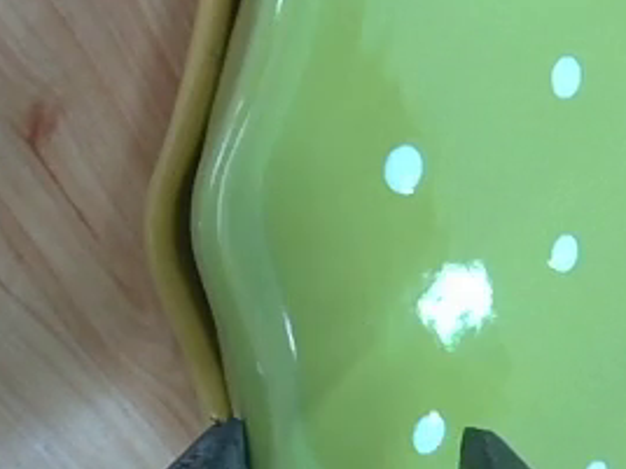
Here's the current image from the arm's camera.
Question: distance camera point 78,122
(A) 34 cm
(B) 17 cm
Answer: B

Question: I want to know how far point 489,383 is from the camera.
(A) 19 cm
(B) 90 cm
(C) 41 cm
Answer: A

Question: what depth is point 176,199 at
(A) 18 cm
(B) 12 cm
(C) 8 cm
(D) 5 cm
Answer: A

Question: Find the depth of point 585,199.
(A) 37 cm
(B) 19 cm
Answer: B

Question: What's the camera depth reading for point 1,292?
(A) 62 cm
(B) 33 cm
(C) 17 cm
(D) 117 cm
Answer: C

